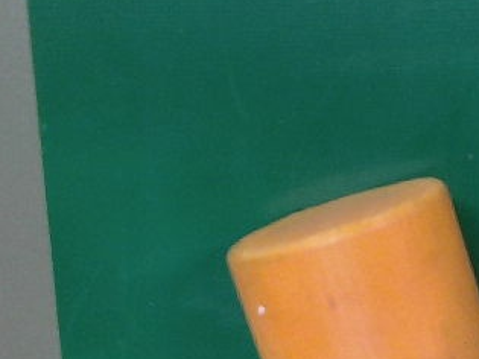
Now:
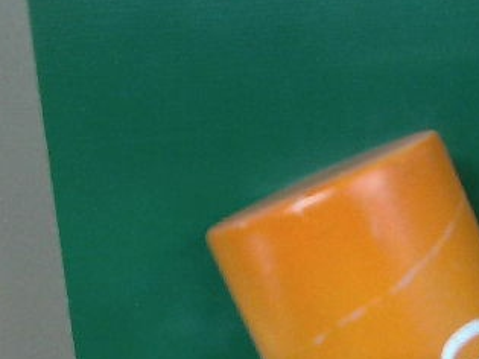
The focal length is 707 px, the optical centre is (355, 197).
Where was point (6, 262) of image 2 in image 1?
out of view
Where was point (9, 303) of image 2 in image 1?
out of view
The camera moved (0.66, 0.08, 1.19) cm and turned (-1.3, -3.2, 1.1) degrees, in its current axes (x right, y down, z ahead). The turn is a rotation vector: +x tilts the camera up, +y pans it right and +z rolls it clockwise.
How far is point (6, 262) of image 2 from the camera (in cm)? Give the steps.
Same point in image 1: out of view, so can't triangulate
Depth by eye ≈ 23.2 cm
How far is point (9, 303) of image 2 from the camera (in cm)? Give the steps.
Same point in image 1: out of view, so can't triangulate
Depth by eye ≈ 23.4 cm
